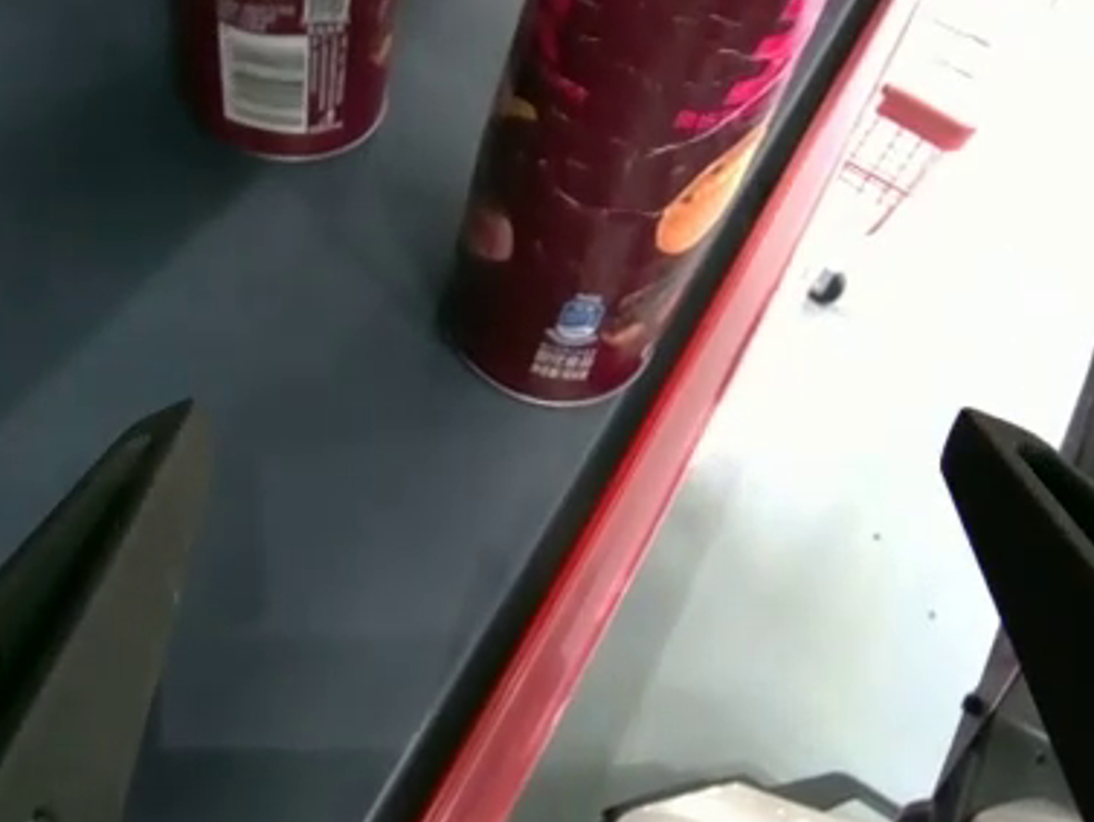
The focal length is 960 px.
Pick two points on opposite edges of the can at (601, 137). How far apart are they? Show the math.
Physical size ~ 5.8 cm
Edge pixels: (499, 95), (735, 192)
Size in the image = sqrt((735 - 499)**2 + (192 - 95)**2) = 255 px
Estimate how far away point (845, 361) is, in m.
1.580
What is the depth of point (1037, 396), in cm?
164.9
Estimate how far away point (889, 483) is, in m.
1.485
